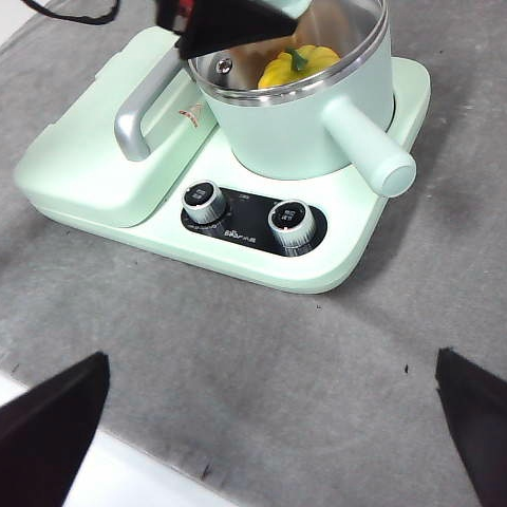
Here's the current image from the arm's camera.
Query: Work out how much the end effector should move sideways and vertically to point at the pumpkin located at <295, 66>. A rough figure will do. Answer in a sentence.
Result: Along its own axes, the gripper should go toward the pumpkin located at <295, 66> by 0.02 meters right and 0.07 meters up.
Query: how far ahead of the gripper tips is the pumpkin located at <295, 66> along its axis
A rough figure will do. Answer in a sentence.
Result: The along-axis distance from the fingertips to the pumpkin located at <295, 66> works out to 0.31 meters.
